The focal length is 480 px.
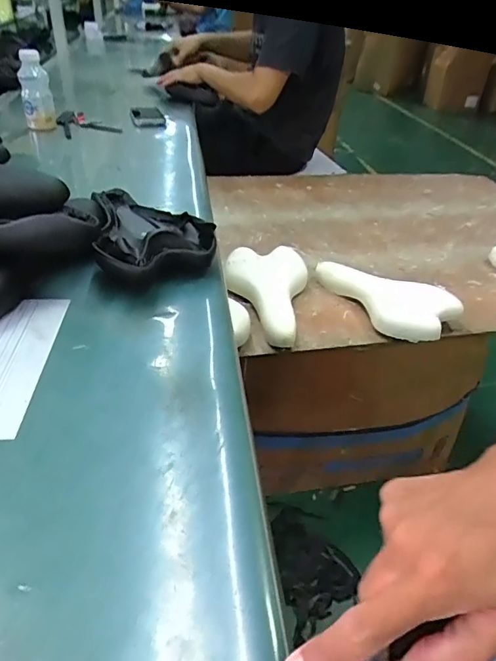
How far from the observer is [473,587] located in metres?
0.200

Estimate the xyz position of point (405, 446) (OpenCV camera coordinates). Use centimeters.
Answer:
(37.2, 27.4, 113.0)

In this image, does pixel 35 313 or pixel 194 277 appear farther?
pixel 194 277

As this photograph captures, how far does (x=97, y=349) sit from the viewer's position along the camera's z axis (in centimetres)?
49.1

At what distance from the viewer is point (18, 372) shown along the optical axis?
0.458 m

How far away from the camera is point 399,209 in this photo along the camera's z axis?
1.375m

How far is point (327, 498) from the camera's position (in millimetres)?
1240

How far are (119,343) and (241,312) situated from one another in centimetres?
32.5

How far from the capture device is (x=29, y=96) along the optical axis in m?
1.109

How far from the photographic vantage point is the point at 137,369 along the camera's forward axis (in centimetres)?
46.2

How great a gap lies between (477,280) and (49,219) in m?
0.855

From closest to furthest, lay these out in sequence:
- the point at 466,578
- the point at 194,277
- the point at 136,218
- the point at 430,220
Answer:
the point at 466,578
the point at 194,277
the point at 136,218
the point at 430,220

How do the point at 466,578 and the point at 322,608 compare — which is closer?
the point at 466,578

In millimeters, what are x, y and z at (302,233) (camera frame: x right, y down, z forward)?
(134, -236, 1171)

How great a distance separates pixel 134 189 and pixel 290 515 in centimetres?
96.8

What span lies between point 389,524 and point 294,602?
908mm

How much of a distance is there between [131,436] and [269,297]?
488mm

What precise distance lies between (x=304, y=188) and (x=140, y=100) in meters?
0.822

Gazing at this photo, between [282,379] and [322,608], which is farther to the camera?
[322,608]

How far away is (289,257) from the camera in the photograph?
0.930 m

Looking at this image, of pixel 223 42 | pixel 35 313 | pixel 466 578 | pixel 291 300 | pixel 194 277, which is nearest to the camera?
pixel 466 578

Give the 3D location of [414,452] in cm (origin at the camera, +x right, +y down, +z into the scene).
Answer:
(40.3, 29.5, 116.3)

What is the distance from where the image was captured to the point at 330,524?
117.5cm
